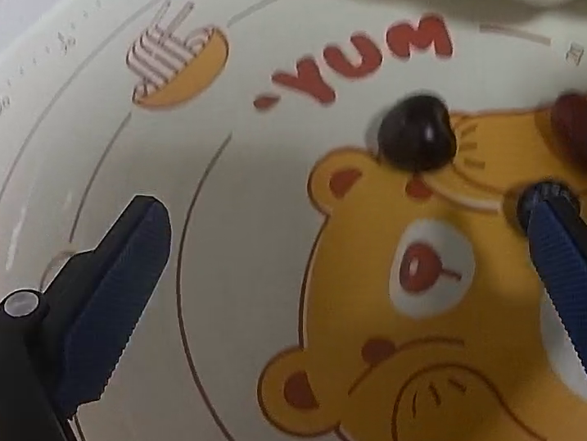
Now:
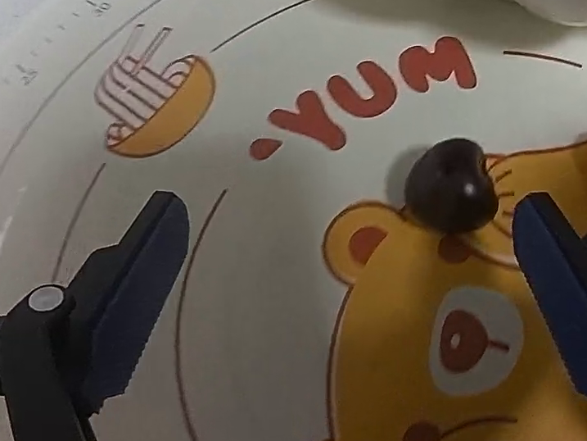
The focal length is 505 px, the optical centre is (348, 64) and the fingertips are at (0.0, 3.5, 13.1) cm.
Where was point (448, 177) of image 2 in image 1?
[412, 125]
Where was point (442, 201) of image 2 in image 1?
[407, 145]
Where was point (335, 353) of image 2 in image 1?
[309, 273]
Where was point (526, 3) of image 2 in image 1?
out of view
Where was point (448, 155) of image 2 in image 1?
[413, 107]
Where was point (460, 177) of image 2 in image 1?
[422, 125]
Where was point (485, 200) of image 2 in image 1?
[444, 146]
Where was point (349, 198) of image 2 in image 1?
[333, 144]
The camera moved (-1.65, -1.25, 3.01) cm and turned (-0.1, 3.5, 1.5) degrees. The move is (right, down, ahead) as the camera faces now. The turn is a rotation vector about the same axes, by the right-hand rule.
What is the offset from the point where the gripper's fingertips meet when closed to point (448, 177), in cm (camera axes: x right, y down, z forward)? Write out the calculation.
Match in image 1: (412, 125)
Lens distortion: small
Without the rotation = (412, 125) rotated by (0.1, -3.5, -1.5) degrees = (382, 122)
Shift in x = 382 - 448 = -66 px
Pixels from centre = 382 - 348 = 34 px
Depth = (focal length * move right - pixels from centre * move ahead) / shift = (505 * (-1.65) - 34 * 3.01) / (-66) = (-833.25 - 102.34) / (-66) = -935.59 / (-66) = 14.2 cm
Right of the camera ~ 2.9 cm
Down from the camera ~ 3.3 cm
Offset = (right, down, depth) - fingertips = (2.9, 3.3, 14.2) - (0.0, 3.5, 13.1) = (2.9, -0.2, 1.1) cm
Would the fingertips close on that exact spot? maybe
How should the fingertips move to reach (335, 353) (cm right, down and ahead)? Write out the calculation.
Match in image 1: (309, 273)
Lens distortion: too large to triangulate
Estimated depth ~ 12.4 cm
Right of the camera ~ -0.4 cm
Down from the camera ~ 8.0 cm
Offset = (right, down, depth) - fingertips = (-0.4, 8.0, 12.4) - (0.0, 3.5, 13.1) = (-0.4, 4.5, -0.7) cm
Would the fingertips close on that exact spot? no
